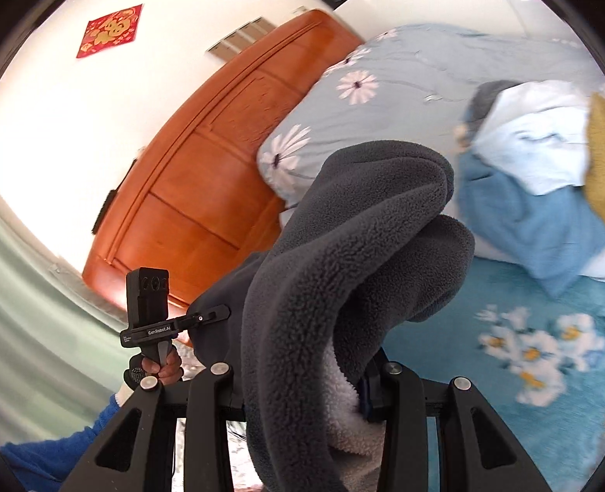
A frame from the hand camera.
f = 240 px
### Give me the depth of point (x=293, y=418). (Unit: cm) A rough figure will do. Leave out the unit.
6

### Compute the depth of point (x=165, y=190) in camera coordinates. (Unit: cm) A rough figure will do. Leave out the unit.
66

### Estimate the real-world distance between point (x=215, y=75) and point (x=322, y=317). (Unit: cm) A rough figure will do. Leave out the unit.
95

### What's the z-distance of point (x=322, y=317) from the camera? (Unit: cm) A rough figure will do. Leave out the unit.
7

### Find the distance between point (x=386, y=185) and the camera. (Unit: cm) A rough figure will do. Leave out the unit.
9

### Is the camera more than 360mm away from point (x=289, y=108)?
yes

